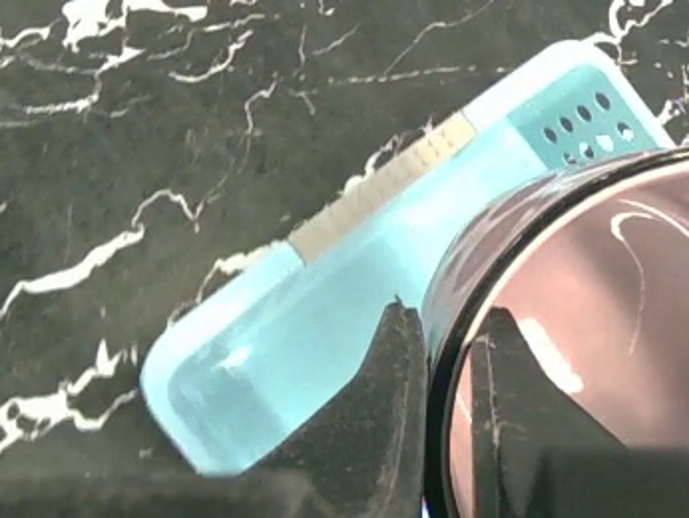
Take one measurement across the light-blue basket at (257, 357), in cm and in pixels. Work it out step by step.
Physical span: about 20.8 cm
Edges: (165, 429), (624, 78)
Span in pixels = sqrt((624 - 165)^2 + (429 - 78)^2) = 578 px
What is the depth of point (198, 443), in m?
0.264
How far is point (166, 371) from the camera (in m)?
0.265
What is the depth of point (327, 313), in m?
0.366
